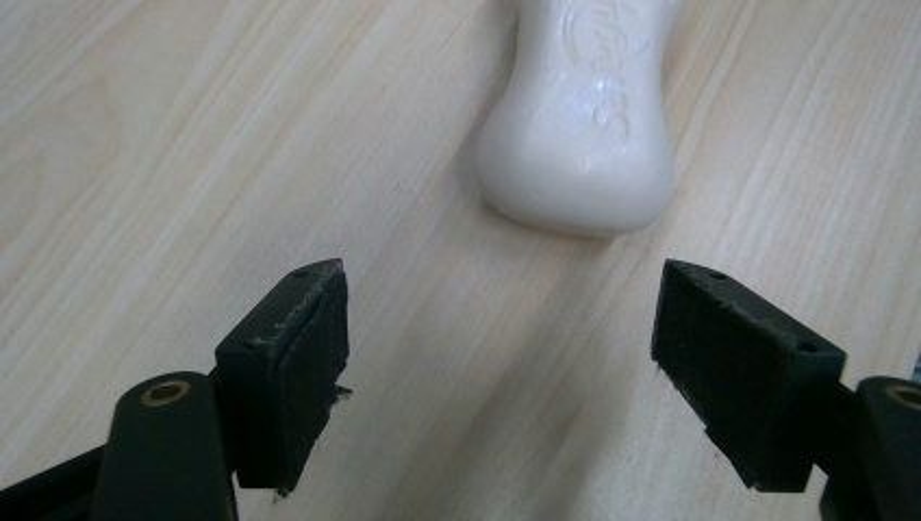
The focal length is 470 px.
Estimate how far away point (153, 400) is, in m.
0.063
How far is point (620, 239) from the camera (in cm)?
14.0
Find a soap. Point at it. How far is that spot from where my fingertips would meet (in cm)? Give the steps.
Where the fingertips would meet: pixel (500, 292), depth ≈ 11.4 cm
Soap: pixel (583, 120), depth ≈ 11.4 cm
Ahead = object depth - fingertip depth = 11.4 - 11.4 = 0.0 cm
Right of the fingertips ≈ 2.0 cm
Down from the fingertips ≈ -4.1 cm
Straight-line distance = √(ahead² + right² + down²) = √(0.0² + 2.0² + (-4.1)²) = 4.6 cm
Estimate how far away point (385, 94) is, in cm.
15.1
